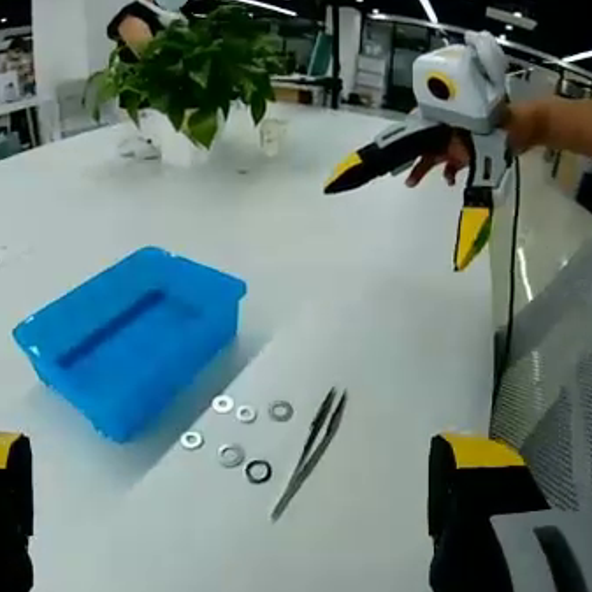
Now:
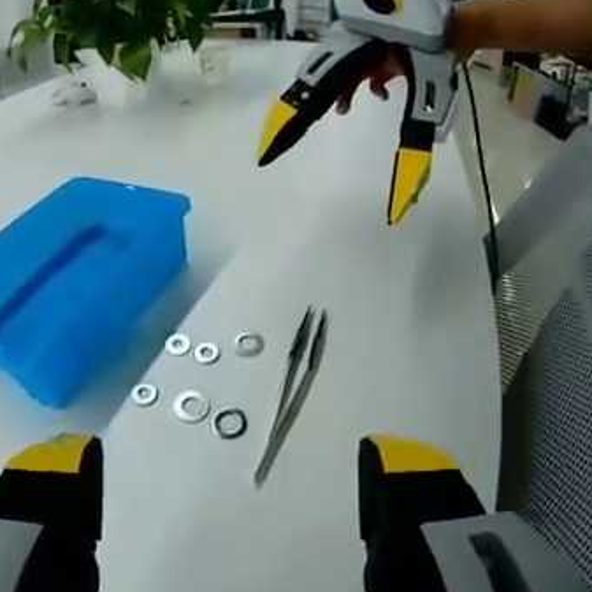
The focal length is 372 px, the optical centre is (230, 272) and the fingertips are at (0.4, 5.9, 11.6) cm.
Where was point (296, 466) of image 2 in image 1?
[307, 509]
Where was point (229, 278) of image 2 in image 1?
[270, 353]
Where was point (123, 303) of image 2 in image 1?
[182, 364]
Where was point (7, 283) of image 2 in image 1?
[81, 328]
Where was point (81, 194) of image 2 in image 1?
[152, 262]
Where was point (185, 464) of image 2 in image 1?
[218, 501]
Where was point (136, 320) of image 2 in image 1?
[190, 380]
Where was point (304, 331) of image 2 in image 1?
[326, 406]
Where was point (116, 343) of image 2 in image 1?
[173, 397]
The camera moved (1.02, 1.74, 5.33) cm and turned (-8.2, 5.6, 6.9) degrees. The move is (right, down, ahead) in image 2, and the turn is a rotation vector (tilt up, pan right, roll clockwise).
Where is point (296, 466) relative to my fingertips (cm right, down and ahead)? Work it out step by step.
Same point in image 1: (307, 509)
Lens distortion: too large to triangulate
Depth ≈ 16.7 cm
Right of the camera ≈ 3.3 cm
Down from the camera ≈ 9.7 cm
Offset = (right, down, depth) - fingertips = (3.3, 9.7, 16.7) - (0.4, 5.9, 11.6) = (2.9, 3.8, 5.1) cm
Would closing now pinch that exact spot? no
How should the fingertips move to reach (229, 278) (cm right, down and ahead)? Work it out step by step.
Same point in image 1: (270, 353)
Lens distortion: too large to triangulate
Depth ≈ 27.4 cm
Right of the camera = (x - centre x) · depth / focal length = (229 - 230) · 27.4 / 372 = -0.1 cm
Down from the camera = (y - centre y) · depth / focal length = (278 - 272) · 27.4 / 372 = 0.4 cm
Offset = (right, down, depth) - fingertips = (-0.1, 0.4, 27.4) - (0.4, 5.9, 11.6) = (-0.5, -5.5, 15.8) cm
Would closing now pinch that exact spot? no
